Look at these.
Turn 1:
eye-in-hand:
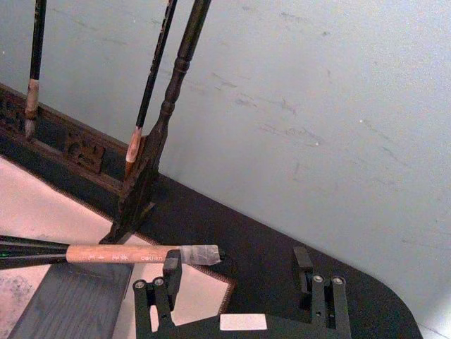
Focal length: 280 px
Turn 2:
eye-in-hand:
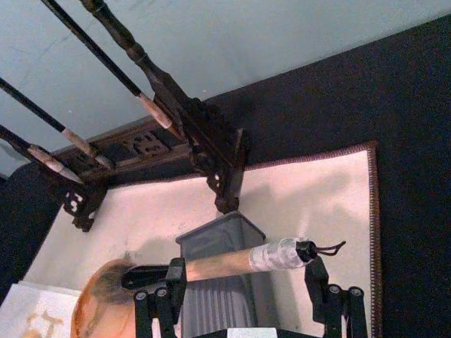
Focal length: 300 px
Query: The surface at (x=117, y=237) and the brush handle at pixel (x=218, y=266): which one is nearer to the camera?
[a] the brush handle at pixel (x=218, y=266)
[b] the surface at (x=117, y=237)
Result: [a] the brush handle at pixel (x=218, y=266)
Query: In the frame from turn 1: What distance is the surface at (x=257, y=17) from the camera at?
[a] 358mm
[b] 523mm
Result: [a] 358mm
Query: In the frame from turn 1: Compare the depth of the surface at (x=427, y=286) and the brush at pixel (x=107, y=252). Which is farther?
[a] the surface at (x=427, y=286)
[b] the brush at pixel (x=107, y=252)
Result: [a] the surface at (x=427, y=286)
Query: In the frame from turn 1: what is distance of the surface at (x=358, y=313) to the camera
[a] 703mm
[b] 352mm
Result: [b] 352mm
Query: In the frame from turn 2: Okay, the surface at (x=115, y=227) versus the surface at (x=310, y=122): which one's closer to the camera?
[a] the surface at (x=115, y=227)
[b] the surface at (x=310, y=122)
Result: [b] the surface at (x=310, y=122)
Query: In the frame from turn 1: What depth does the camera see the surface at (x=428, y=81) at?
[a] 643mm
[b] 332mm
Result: [b] 332mm
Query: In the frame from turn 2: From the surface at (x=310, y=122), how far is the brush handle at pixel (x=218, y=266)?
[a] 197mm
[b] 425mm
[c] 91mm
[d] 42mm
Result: [a] 197mm
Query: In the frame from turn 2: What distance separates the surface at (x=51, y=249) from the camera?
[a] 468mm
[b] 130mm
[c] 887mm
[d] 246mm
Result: [a] 468mm
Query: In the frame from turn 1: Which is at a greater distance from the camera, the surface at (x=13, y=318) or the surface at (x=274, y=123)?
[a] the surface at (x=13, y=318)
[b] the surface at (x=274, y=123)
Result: [b] the surface at (x=274, y=123)
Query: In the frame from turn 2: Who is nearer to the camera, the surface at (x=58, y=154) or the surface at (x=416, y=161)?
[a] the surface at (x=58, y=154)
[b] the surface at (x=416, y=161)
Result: [b] the surface at (x=416, y=161)
